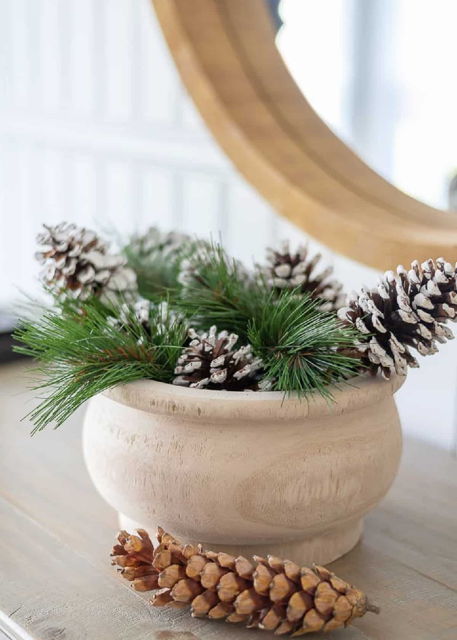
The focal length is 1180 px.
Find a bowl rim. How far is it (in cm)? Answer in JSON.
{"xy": [250, 400], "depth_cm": 71.2}
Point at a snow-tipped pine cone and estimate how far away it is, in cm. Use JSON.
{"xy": [82, 264], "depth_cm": 89.0}
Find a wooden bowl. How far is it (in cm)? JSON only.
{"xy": [247, 464], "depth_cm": 72.3}
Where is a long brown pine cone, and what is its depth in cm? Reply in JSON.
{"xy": [238, 585], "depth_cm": 68.5}
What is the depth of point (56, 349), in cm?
77.7
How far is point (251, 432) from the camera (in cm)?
72.4
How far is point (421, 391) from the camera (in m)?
1.080
